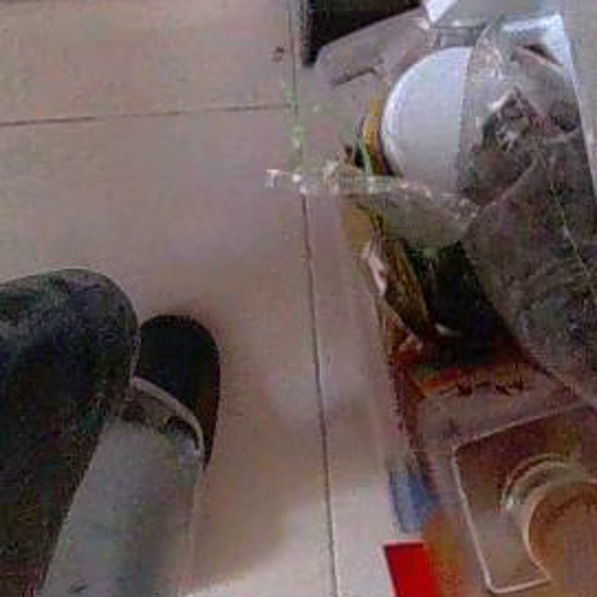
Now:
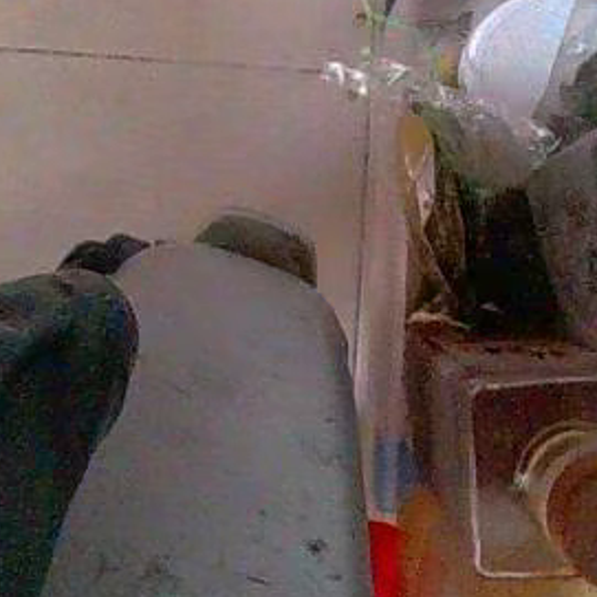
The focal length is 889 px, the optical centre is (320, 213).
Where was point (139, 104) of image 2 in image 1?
[89, 160]
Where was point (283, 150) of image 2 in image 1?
[228, 185]
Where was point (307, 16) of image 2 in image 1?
[233, 57]
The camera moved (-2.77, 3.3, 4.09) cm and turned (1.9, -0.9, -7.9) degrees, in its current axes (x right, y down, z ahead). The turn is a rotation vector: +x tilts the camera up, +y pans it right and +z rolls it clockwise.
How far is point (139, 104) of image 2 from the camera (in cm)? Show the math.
Same point in image 1: (89, 160)
Lens distortion: small
Corrected for the turn = (89, 160) rotated by (-1.9, 0.9, 7.9) degrees = (112, 160)
Parallax in y = 160 − 104 = 56 px
Pixels from centre = 160 − 213 = -53 px
Depth = (focal length × move down − pixels from centre × move ahead) / parallax = (889 × 3.3 − (-53) × 4.09) / 56 = (2933.7 − (-216.77)) / 56 = 3150.47 / 56 = 56.3 cm
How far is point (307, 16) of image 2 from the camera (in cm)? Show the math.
Same point in image 1: (233, 57)
Lens distortion: small
Corrected for the turn = (233, 57) rotated by (-1.9, 0.9, 7.9) degrees = (268, 78)
Parallax in y = 78 − 16 = 62 px
Pixels from centre = 78 − 213 = -135 px
Depth = (focal length × move down − pixels from centre × move ahead) / parallax = (889 × 3.3 − (-135) × 4.09) / 62 = (2933.7 − (-552.15)) / 62 = 3485.85 / 62 = 56.2 cm
